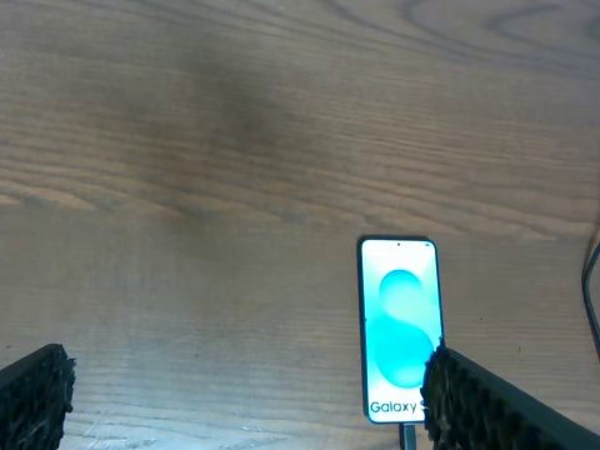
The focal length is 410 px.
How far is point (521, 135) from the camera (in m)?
0.429
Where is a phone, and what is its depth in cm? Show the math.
Position in the image: (396, 258)
Edge pixels: (397, 236), (405, 421)
Size in pixels = √((405 − 397)² + (421 − 236)²) = 185 px
Actual size ≈ 15.8 cm
Depth = focal length × actual size / size in pixels = 410 × 15.8 / 185 = 35.0 cm
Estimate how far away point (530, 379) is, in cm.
37.2
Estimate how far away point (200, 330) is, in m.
0.335
